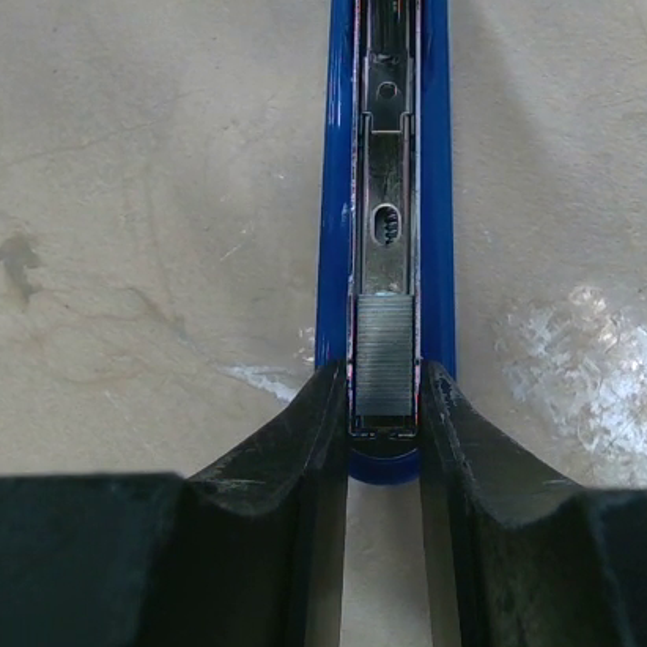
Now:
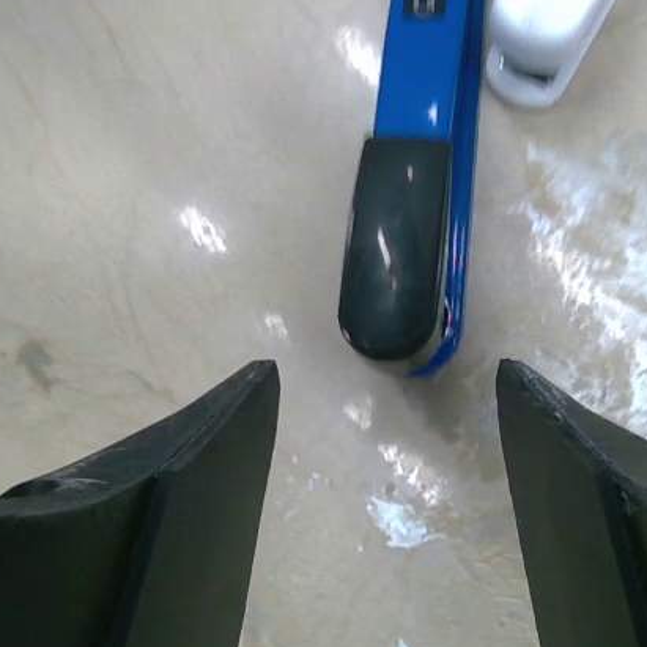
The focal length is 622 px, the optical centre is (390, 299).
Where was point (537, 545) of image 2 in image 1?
on the gripper
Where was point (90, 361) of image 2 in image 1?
[85, 269]
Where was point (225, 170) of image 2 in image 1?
[298, 45]
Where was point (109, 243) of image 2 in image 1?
[136, 123]
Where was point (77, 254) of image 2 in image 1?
[94, 133]
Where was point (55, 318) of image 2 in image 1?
[52, 210]
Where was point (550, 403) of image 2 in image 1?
on the gripper
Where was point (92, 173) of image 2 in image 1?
[130, 36]
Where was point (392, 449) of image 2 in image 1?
hidden
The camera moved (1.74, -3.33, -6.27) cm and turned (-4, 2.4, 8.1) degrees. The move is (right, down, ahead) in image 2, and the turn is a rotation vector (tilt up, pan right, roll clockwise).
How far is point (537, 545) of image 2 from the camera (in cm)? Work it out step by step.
In image 1: it moves with the camera, so can't triangulate
Estimated depth ≈ 10.8 cm
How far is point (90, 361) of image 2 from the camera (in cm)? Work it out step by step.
In image 1: (85, 269)
Lens distortion: small
Without the rotation = (85, 269) rotated by (4, -2.4, -8.1) degrees = (47, 271)
Disparity in y = 271 - 361 = -90 px
Pixels from centre = 271 - 299 = -28 px
Depth = (focal length * move down - pixels from centre * move ahead) / disparity = (622 * (-3.33) - (-28) * (-6.27)) / (-90) = (-2071.26 - 175.56) / (-90) = -2246.82 / (-90) = 25.0 cm
